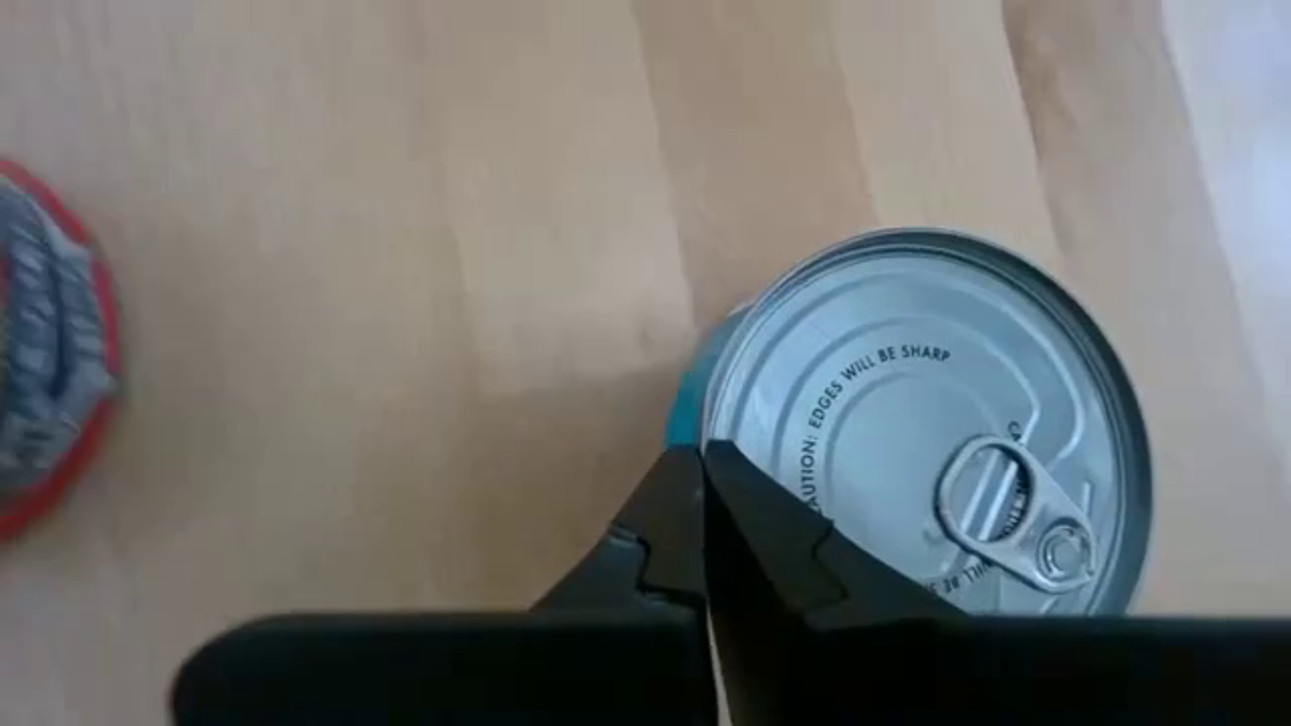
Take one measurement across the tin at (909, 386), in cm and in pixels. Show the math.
Physical size ≈ 8.2 cm
Edges: (757, 301), (1148, 522)
Size in the image = √((1148 − 757)² + (522 − 301)²) = 449 px
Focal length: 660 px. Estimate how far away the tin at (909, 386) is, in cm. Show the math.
Distance = focal length × physical size ÷ size in the image = 660 × 8.2 ÷ 449 = 12.1 cm
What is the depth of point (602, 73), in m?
0.140
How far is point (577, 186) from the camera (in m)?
0.137
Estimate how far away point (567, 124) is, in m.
0.138
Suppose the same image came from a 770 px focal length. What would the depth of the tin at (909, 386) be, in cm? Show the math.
Distance = focal length × physical size ÷ size in the image = 770 × 8.2 ÷ 449 = 14.1 cm
